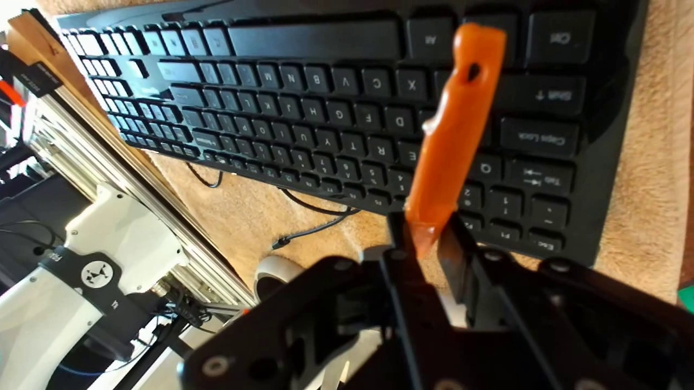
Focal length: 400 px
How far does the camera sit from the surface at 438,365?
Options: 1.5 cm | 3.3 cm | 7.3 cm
7.3 cm
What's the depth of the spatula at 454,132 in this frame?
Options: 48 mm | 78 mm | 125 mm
125 mm
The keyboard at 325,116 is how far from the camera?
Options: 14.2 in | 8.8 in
8.8 in
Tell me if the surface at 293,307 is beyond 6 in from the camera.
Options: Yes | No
No
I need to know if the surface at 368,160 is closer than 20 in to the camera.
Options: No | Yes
Yes
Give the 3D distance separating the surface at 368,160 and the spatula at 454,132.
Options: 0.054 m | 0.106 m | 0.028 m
0.106 m
